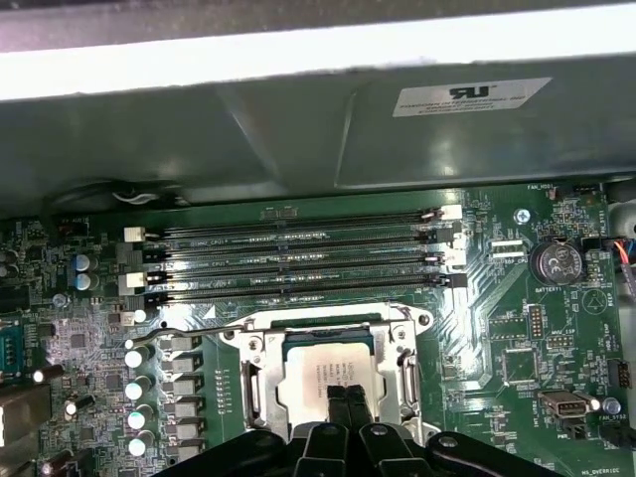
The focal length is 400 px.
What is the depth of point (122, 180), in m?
0.157
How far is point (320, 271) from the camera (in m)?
0.190
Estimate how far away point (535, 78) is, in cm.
7.8
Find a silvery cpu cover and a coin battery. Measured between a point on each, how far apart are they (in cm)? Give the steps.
Silvery cpu cover: pixel (328, 320), depth: about 18.9 cm
Coin battery: pixel (555, 260), depth: about 18.5 cm
Offset across the image: about 11.1 cm
Depth offset = 18.9 - 18.5 = 0.4 cm
Straight-line distance = sqrt(offset across the image^2 + depth offset^2) = sqrt(11.1^2 + 0.4^2) = 11.1 cm
